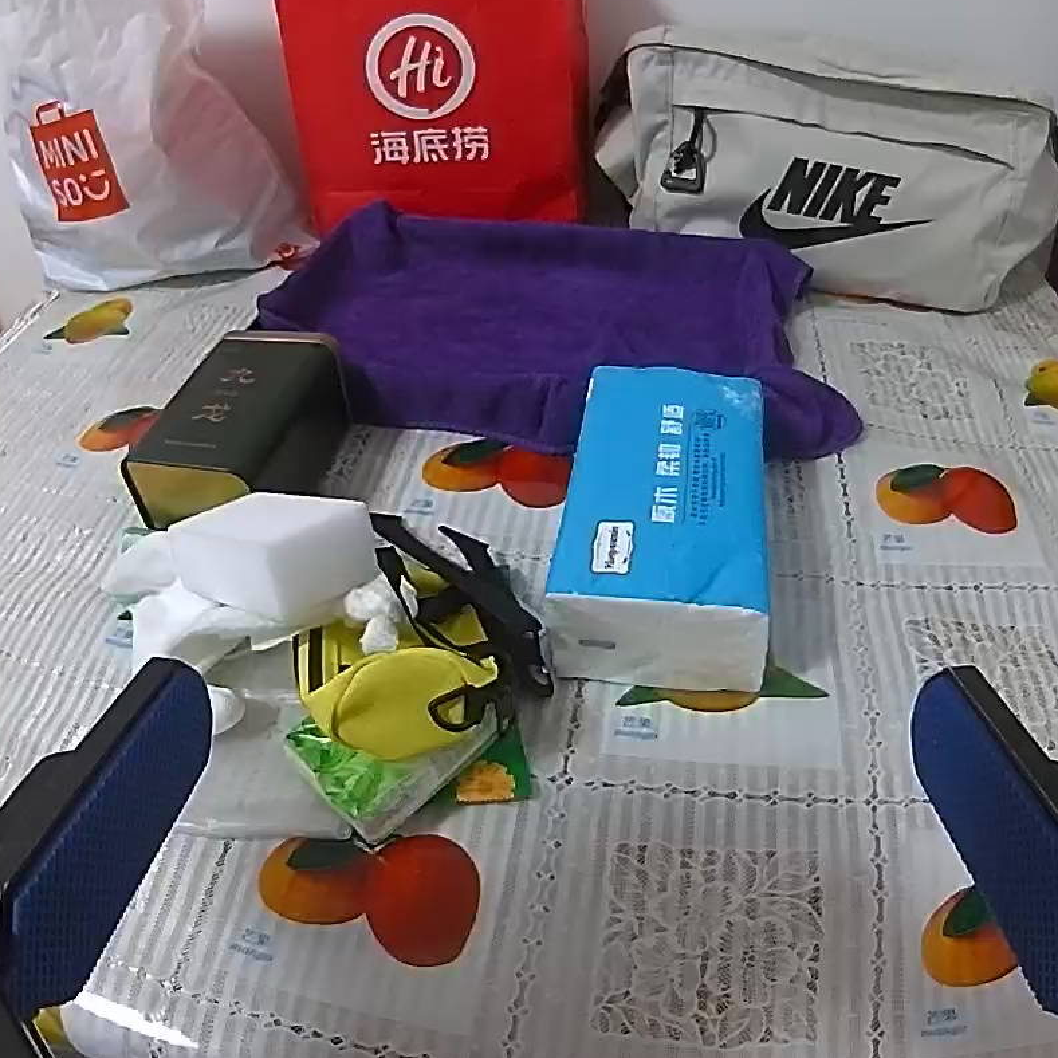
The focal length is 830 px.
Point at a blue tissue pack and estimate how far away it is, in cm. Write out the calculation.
Pixel: (661, 550)
Opposite edges: (559, 523), (765, 532)
Apparent size = √((765 − 559)² + (532 − 523)²) = 206 px
Real size ≈ 8.5 cm
Distance from the camera = focal length × real size ÷ apparent size = 830 × 8.5 ÷ 206 = 34.2 cm
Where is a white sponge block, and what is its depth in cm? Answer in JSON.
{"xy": [280, 557], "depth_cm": 27.6}
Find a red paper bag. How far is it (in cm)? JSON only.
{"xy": [437, 59], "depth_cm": 57.4}
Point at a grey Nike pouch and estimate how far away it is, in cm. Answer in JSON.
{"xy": [915, 187], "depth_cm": 54.4}
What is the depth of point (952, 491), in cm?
42.2
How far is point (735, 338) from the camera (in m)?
0.530
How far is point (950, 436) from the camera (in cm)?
46.5
